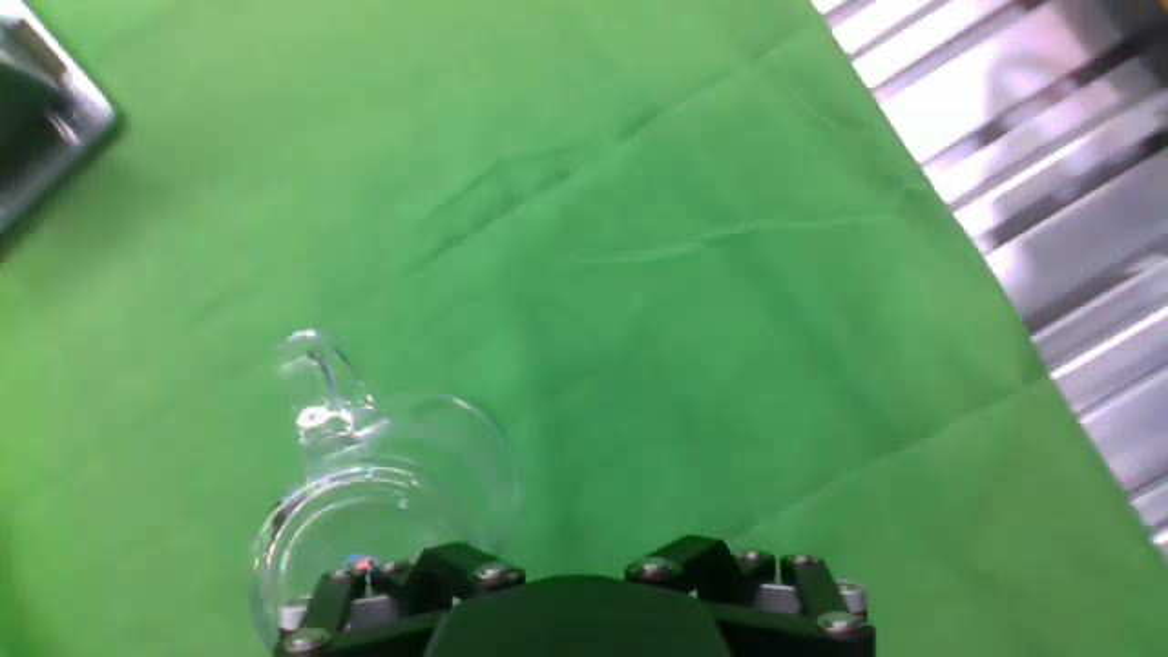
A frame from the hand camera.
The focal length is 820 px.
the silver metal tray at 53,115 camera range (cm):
39.7
